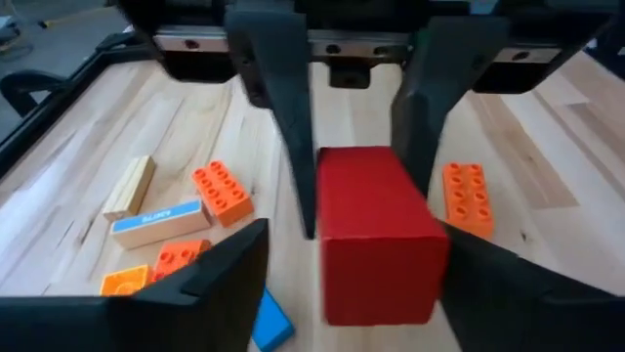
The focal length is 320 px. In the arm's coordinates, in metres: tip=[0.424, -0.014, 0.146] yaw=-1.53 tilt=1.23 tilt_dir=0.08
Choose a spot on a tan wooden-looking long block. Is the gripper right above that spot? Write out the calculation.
Tan wooden-looking long block: at (130, 186)
Going straight down, the gripper lands at: (344, 233)
Offset right in the picture ≈ -0.204 m
Offset up in the picture ≈ 0.159 m
Picture right, in the arm's axes = (cos(yaw), sin(yaw)) = (cos(-1.53), sin(-1.53)) = (0.041, -0.999)
Picture up, in the arm's axes = (-sin(yaw), cos(yaw)) = (0.999, 0.041)
Move = offset right × picture right + offset up × picture up = -0.204 × (0.041, -0.999) + 0.159 × (0.999, 0.041) = (0.150, 0.210) m
New position = tip + move = (0.424, -0.014) + (0.150, 0.210) = (0.574, 0.196) m
Length of the move = √(0.150² + 0.210²) = 0.258 m
Lined up (within 0.02 m)? 0.258 ≥ 0.02, so no
